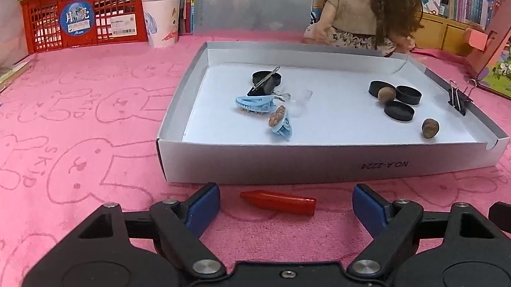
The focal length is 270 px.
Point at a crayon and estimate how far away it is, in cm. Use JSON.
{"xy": [277, 202], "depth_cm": 15.9}
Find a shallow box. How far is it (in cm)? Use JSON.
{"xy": [202, 155], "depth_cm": 15.9}
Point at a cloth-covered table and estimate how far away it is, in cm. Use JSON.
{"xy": [89, 111], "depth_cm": 23.6}
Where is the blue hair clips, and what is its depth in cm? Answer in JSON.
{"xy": [255, 104], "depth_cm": 25.1}
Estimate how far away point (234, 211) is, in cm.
16.0
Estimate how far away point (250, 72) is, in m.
0.336
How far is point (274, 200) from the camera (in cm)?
15.9
